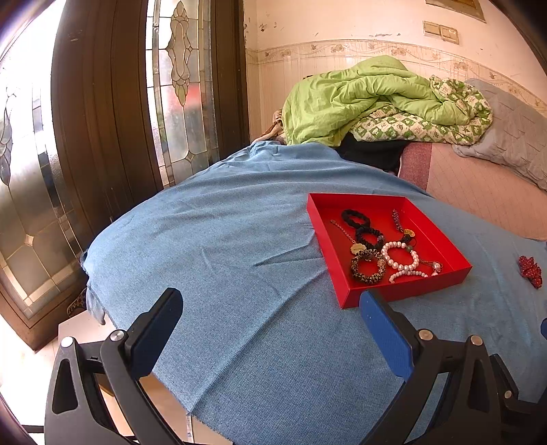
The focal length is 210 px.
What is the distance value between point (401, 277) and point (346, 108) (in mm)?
603

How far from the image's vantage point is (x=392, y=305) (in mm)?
218

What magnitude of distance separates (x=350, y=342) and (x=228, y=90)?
46.60 inches

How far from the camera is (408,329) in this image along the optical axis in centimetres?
6.6

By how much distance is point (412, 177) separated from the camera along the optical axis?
1.870ft

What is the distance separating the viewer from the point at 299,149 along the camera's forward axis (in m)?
0.684

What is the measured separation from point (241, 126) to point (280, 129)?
413mm

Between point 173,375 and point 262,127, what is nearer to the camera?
point 173,375

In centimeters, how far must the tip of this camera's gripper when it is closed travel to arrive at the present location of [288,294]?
11.9

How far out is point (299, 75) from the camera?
34.91 inches

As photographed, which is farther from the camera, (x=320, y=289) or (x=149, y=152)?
(x=149, y=152)

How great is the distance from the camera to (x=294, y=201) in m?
0.431

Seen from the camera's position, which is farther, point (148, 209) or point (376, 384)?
point (148, 209)

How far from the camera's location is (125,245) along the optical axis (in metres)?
0.311

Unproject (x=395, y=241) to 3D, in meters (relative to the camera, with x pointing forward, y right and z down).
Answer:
(0.309, 0.207, 0.021)

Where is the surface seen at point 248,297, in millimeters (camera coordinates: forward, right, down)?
(237, -27, 81)

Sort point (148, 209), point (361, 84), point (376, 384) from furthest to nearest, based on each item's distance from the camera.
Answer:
point (361, 84), point (148, 209), point (376, 384)

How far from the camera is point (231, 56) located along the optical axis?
0.835m

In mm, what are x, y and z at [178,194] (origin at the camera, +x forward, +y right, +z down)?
(455, -219, -80)

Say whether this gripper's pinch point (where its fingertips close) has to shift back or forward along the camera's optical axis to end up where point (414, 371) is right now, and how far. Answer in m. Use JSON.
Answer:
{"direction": "back", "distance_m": 0.086}

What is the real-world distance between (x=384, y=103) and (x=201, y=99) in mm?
815

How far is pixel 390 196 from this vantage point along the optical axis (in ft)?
1.324

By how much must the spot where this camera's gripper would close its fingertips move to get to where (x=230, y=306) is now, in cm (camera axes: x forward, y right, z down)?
(9.5, -4.7, 5.4)

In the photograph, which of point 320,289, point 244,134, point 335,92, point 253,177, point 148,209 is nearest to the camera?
point 320,289

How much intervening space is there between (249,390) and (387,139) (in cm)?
75.6

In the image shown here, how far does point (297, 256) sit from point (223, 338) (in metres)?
0.154

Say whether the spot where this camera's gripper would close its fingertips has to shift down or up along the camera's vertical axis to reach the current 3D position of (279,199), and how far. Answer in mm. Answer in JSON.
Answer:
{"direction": "up", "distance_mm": 96}
